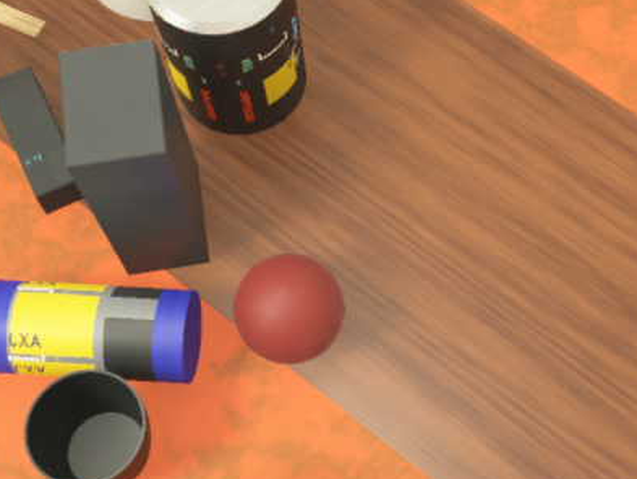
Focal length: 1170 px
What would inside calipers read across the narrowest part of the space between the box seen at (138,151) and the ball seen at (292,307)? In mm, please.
31
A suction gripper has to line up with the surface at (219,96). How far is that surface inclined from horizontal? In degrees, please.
90
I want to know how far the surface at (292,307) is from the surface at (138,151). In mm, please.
107
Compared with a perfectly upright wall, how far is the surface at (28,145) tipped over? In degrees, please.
90
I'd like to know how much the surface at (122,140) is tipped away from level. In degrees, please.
0
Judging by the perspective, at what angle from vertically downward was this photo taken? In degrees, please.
24
